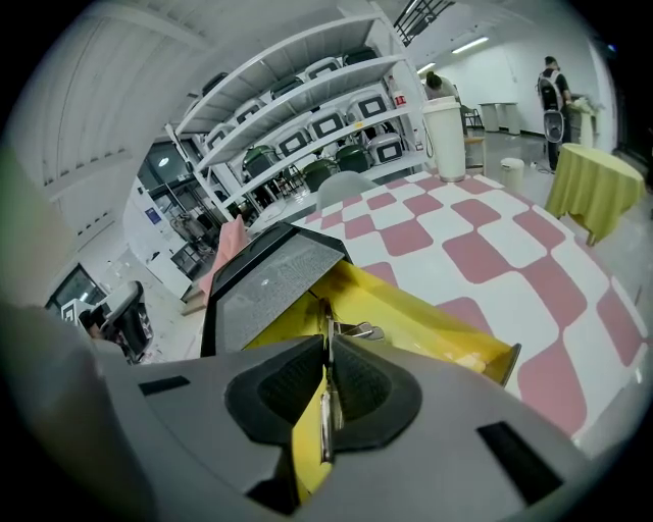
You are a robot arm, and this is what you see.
Operator: Pixel [459, 168] — depth? Roughly is fine.
Robot: about 26 cm
Operator: Pixel [418, 222] — depth? Roughly is fine.
Robot: about 25 cm
Operator: Pixel [185, 283] — depth? Roughly is fine.
Robot: about 281 cm
